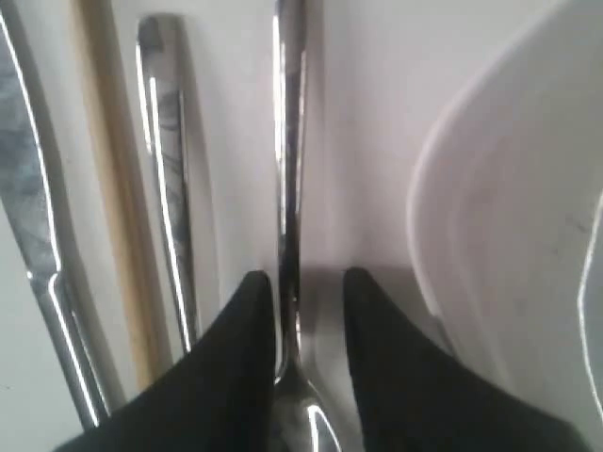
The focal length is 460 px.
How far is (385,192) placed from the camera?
0.116 metres

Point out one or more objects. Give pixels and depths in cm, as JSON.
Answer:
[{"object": "spoon", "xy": [289, 141], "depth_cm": 11.5}, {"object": "white plate", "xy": [509, 217], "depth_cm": 11.2}]

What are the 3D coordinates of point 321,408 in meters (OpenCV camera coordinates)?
(0.006, 0.058, 0.134)

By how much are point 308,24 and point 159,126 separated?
0.147 feet

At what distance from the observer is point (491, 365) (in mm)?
125

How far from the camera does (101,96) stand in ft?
0.383

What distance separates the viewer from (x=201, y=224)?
125 mm

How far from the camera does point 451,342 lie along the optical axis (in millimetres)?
125

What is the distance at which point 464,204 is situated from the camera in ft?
0.369

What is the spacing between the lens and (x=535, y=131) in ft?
0.346

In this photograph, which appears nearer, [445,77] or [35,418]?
[445,77]

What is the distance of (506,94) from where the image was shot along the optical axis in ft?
0.343

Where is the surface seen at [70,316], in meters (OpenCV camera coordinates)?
(-0.067, 0.032, 0.136)

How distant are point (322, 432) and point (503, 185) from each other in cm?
8.6

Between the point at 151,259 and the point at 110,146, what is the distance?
3.2cm

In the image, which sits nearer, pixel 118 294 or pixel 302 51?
pixel 302 51

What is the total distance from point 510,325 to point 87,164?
0.118 metres
